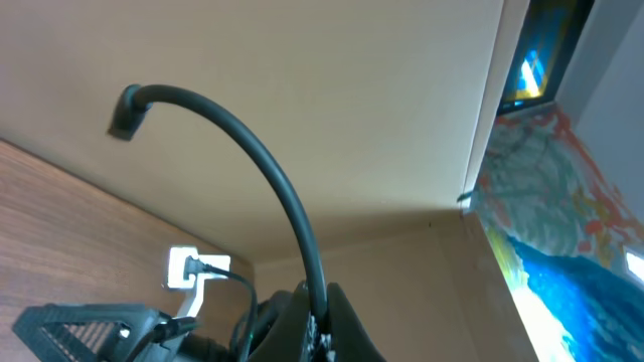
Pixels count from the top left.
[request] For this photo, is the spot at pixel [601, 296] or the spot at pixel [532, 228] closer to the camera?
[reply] The spot at pixel [601, 296].
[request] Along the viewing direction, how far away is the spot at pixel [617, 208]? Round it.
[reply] ~2.3 metres.
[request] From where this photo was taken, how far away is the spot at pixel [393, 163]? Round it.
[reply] ~0.7 metres.
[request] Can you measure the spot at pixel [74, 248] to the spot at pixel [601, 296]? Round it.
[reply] ~2.7 metres.
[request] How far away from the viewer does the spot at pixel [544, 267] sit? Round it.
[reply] ~2.2 metres.
